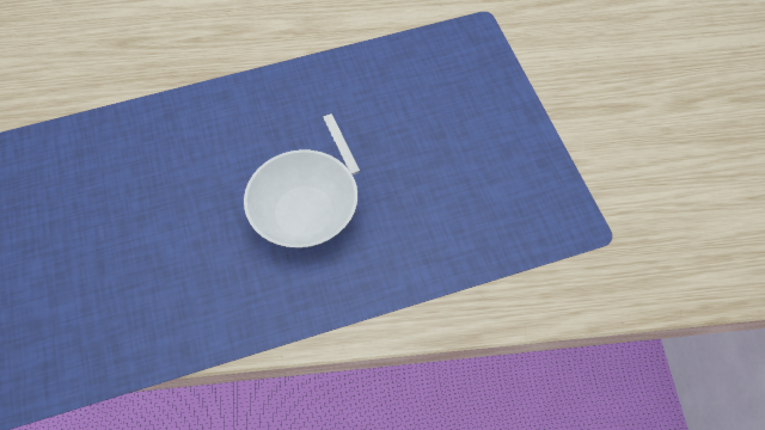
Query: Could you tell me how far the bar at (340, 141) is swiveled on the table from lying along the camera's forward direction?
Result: 22°
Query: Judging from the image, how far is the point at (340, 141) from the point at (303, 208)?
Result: 0.09 m
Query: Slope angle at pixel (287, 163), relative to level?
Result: 60°
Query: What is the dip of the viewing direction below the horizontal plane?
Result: 60°
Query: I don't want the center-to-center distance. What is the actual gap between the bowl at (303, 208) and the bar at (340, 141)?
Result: 0.02 m
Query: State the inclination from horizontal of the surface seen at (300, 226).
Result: 0°
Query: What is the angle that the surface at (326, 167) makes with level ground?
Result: 58°
